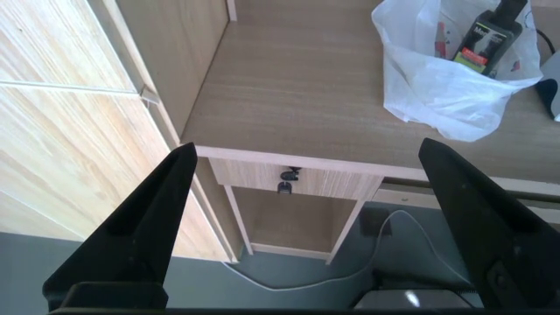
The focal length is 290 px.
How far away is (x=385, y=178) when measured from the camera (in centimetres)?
49.2

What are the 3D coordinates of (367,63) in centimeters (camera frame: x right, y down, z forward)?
(16.1, -18.3, 52.2)

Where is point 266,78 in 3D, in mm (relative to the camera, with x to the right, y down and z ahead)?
(-19, -148, 498)

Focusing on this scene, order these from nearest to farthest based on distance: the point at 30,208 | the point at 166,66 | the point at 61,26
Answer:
the point at 61,26
the point at 166,66
the point at 30,208

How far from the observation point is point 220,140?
0.42 m

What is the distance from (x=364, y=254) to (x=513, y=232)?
39.93 inches

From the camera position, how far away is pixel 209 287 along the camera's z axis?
0.97 meters

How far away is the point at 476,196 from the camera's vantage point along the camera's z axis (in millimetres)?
92

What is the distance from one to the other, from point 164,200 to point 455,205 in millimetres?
101

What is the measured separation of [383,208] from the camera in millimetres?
1119

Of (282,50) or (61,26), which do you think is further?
(282,50)

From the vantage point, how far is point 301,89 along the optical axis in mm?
483

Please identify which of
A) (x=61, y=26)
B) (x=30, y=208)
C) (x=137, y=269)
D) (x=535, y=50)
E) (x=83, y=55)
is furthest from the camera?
(x=30, y=208)

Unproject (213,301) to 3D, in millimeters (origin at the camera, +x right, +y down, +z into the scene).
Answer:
(-208, 443, 951)

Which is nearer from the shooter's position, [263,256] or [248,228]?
[248,228]

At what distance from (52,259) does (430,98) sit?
4.179 ft

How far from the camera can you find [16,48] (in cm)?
28.9

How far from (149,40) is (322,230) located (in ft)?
2.56

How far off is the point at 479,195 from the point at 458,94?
0.34 meters

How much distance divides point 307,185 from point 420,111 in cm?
21.0

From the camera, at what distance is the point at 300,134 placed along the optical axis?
0.43 m

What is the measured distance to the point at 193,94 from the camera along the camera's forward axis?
45.8 cm

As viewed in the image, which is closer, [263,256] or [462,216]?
[462,216]
